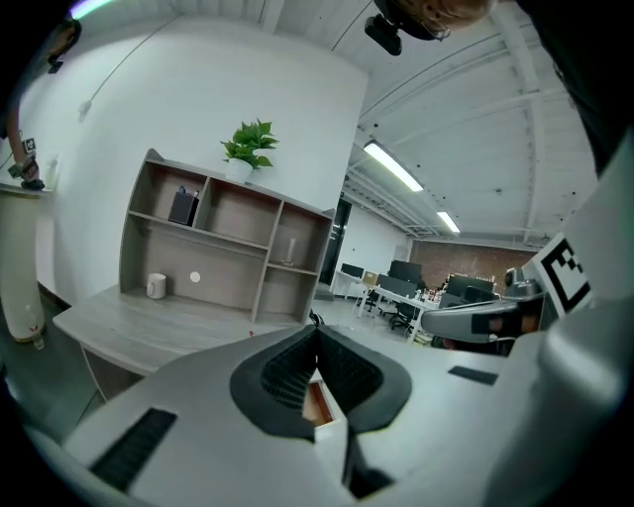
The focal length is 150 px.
Need the farther of the surface at (349,283) and the plant @ (250,147) from the camera.
Answer:
The surface at (349,283).
Need the farther of the surface at (317,217) and the surface at (218,330) from the camera.
Answer:
The surface at (317,217).
Need the farther of the surface at (307,370) and the surface at (181,216) from the camera.
Answer:
The surface at (181,216).
